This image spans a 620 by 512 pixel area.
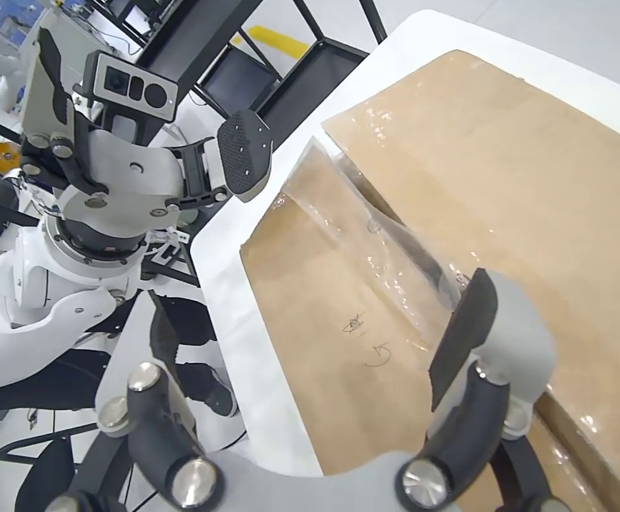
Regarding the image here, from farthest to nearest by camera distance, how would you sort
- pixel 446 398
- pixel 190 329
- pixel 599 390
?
pixel 190 329 > pixel 599 390 > pixel 446 398

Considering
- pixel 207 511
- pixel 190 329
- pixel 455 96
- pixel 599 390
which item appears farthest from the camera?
pixel 190 329

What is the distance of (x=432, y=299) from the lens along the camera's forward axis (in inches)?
6.92

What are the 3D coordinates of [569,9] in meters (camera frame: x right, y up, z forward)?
(0.946, 0.905, 1.003)

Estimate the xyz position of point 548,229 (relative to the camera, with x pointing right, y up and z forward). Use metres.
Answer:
(0.120, 0.012, 0.147)

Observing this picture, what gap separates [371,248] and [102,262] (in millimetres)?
215

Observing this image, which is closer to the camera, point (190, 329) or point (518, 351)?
point (518, 351)

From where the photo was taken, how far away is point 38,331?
265mm

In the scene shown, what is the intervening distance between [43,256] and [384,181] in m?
0.27

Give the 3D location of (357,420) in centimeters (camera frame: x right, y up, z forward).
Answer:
(2.7, -9.9, 17.9)

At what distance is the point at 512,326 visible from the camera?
0.07 meters

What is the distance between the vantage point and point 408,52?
486 mm

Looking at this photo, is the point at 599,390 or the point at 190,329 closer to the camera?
the point at 599,390

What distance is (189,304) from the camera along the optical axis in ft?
3.39

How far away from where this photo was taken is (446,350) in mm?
88

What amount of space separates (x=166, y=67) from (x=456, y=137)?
25.04 inches

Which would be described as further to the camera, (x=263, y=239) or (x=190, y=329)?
(x=190, y=329)

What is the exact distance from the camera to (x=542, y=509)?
58 millimetres

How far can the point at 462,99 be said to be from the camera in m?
0.21

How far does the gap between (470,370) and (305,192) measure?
0.19 m

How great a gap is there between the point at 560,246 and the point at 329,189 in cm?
14.8

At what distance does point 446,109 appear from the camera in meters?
0.21

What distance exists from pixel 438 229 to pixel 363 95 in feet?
1.36
